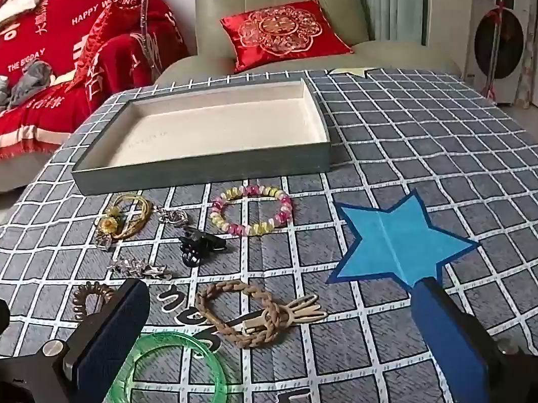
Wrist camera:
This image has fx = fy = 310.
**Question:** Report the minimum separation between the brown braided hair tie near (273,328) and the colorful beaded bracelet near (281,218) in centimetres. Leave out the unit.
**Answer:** 4.6

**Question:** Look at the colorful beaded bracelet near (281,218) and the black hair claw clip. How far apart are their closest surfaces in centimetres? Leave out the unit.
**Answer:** 1.5

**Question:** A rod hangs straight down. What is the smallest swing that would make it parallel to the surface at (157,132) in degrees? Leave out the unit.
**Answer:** 90

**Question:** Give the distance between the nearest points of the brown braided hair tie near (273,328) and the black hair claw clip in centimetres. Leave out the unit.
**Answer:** 2.9

